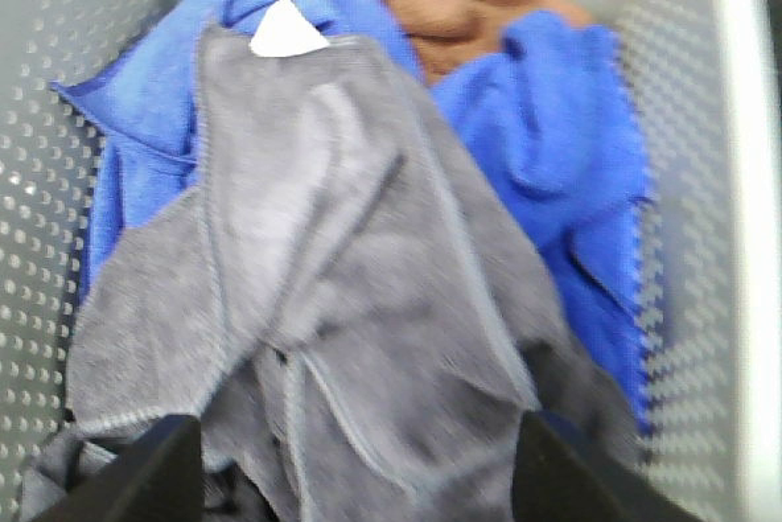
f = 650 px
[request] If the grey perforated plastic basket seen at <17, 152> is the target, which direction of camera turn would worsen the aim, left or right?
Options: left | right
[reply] right
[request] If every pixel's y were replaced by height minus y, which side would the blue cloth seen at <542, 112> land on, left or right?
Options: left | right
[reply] right
